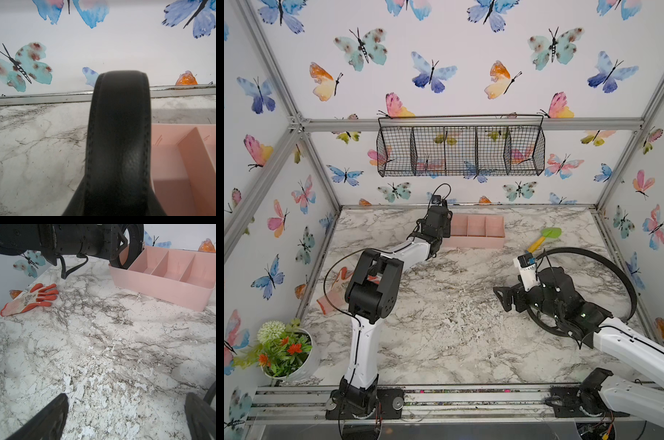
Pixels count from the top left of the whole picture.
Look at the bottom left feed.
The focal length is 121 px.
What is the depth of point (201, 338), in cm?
27.1
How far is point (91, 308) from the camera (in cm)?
39.6
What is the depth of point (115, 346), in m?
0.308
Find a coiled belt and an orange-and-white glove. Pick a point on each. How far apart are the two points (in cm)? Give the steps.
Coiled belt: pixel (134, 246), depth ~ 34.5 cm
Orange-and-white glove: pixel (32, 301), depth ~ 45.1 cm
Offset in the image plane ~ 38.9 cm
Depth offset = 45.1 - 34.5 = 10.6 cm
Distance = sqrt(offset in the image plane**2 + depth offset**2) = sqrt(38.9**2 + 10.6**2) = 40.3 cm
